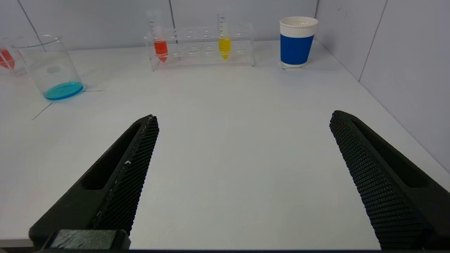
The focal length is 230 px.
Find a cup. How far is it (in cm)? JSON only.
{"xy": [297, 26], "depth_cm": 44.0}
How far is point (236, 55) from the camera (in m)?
0.527
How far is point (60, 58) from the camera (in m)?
0.415
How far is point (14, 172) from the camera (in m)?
0.296
